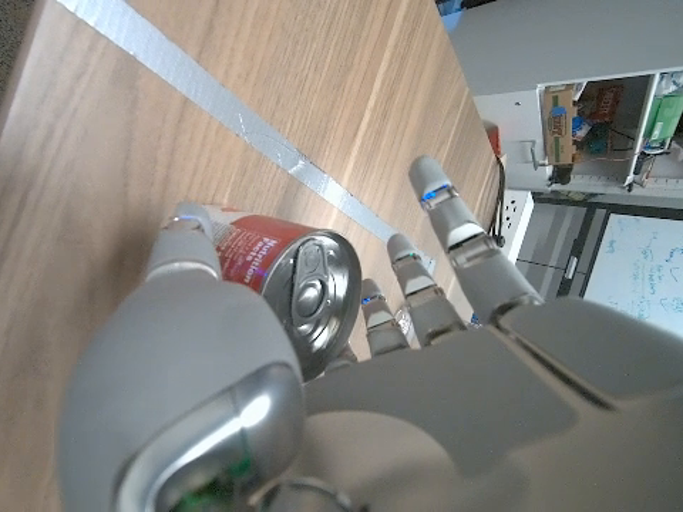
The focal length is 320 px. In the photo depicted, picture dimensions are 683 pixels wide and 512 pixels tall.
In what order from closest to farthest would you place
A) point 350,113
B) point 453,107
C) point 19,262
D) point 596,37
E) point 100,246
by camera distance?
point 19,262, point 100,246, point 350,113, point 453,107, point 596,37

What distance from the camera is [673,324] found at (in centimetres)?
169.1

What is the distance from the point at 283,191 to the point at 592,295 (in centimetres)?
216.4

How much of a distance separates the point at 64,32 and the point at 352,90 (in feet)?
0.668

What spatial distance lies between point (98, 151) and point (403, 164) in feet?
0.968

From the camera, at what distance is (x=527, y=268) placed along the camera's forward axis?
7.112ft

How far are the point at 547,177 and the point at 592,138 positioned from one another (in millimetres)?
279

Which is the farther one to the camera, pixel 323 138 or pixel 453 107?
pixel 453 107

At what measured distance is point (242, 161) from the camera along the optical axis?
0.694 feet

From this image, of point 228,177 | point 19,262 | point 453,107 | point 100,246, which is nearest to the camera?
point 19,262

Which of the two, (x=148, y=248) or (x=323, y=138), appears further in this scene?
(x=323, y=138)

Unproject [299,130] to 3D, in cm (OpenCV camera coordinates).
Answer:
(-3.4, -8.9, 24.5)

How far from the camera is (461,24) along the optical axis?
1798 millimetres

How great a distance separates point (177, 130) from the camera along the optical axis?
0.175 metres

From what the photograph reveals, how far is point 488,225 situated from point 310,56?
1.695 feet

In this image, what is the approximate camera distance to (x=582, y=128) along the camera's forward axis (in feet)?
5.923

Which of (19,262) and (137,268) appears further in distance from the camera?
(137,268)

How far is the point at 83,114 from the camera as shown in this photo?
0.141 meters

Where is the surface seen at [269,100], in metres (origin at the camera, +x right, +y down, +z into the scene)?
(-0.051, -0.099, 0.219)

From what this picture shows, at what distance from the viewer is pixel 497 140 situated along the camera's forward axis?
175.7 cm

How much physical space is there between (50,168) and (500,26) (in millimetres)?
2024

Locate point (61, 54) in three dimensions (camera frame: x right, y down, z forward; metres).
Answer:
(-0.125, -0.083, 0.132)

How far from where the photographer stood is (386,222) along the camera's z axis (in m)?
0.366
